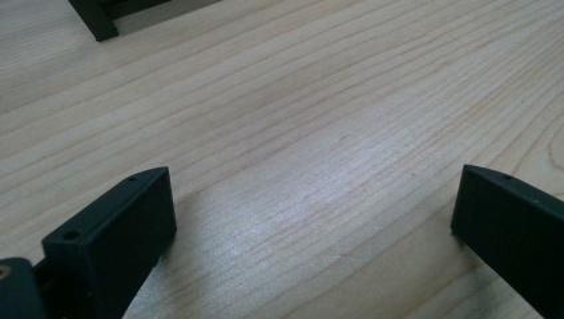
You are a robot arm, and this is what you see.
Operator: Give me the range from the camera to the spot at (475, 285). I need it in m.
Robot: 0.106 m
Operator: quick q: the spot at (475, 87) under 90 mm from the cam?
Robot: no
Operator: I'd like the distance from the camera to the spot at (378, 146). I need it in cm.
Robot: 13.3 cm
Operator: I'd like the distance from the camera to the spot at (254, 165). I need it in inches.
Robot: 5.1 in
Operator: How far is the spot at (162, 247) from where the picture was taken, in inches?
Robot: 3.5 in
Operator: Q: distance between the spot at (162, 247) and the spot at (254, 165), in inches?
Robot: 2.1 in
